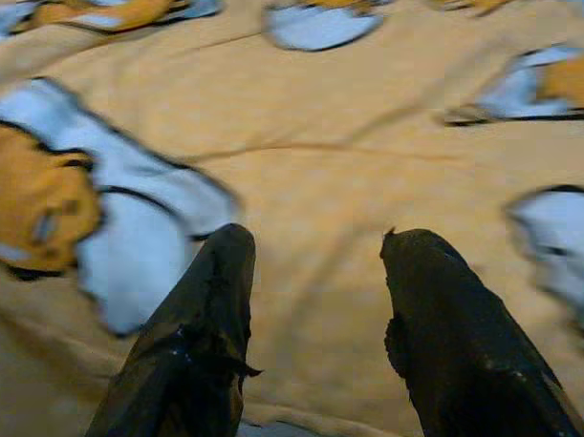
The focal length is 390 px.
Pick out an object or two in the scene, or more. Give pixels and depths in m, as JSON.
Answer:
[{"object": "fabric", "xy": [320, 178], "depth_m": 0.252}]

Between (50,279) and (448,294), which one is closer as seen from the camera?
(448,294)

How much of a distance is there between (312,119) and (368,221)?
0.103 m

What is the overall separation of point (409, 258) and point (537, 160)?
229 mm

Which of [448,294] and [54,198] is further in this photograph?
[54,198]

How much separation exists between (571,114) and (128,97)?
344 millimetres

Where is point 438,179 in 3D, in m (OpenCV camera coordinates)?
(0.096, -0.025, 0.252)

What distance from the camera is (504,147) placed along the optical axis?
270 mm

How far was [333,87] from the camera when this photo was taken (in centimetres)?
31.8

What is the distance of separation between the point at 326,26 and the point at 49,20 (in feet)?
0.870

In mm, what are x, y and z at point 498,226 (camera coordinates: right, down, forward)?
(126, 5, 234)

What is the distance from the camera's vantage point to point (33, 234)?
267mm

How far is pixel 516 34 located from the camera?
378mm

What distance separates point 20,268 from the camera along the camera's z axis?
0.921ft

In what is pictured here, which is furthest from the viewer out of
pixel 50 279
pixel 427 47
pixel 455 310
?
pixel 427 47

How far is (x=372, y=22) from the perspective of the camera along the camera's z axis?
392mm

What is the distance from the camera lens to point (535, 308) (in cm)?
21.5

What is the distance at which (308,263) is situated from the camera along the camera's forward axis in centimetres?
22.8
